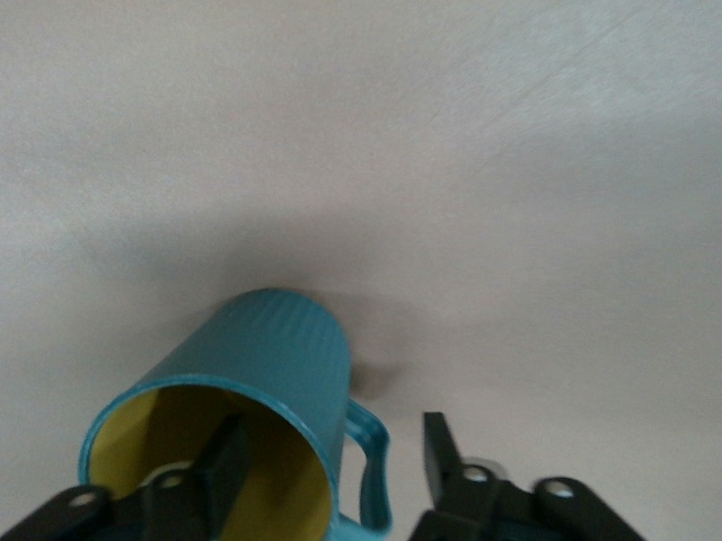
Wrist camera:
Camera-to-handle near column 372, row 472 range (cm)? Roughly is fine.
19 cm
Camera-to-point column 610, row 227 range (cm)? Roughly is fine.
20 cm
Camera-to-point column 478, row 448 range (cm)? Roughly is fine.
23 cm
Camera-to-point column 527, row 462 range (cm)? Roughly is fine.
23 cm
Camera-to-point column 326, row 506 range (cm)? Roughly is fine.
14 cm
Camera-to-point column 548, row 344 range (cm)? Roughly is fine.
21 cm
